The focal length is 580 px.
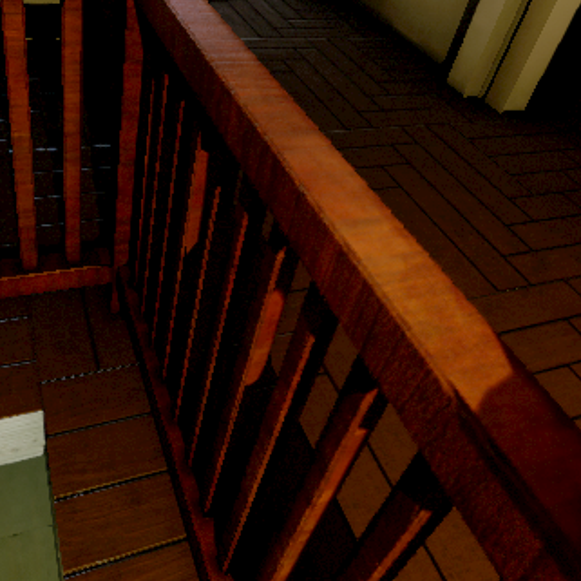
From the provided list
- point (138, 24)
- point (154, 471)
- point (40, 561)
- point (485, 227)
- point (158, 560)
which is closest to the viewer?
point (138, 24)

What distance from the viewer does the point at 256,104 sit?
620 millimetres

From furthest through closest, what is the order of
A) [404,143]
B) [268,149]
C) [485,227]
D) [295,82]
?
[295,82] > [404,143] > [485,227] > [268,149]

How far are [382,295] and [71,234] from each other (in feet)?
3.49

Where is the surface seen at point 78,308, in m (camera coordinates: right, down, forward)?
(-0.58, 0.05, 1.54)

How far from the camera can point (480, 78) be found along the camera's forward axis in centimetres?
303

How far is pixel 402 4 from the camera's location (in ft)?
11.5

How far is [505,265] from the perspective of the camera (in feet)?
6.92

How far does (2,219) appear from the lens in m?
1.69

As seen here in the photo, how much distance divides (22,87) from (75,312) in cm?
68

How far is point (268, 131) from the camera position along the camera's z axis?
1.92 ft

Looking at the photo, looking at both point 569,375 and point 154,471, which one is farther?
point 569,375

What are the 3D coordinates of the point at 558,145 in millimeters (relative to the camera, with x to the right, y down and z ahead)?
(1262, -712, 2878)

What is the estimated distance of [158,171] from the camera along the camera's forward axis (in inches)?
41.3

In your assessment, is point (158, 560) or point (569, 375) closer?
point (158, 560)

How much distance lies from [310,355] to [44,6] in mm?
2606

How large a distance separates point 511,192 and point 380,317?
221 centimetres

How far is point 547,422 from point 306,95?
2537 mm

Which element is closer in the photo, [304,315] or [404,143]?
[304,315]

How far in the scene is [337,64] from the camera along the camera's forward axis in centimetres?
306

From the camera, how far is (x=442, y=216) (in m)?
2.24

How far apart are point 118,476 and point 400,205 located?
1.43 meters

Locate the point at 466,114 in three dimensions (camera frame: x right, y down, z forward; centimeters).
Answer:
(87, -89, 292)
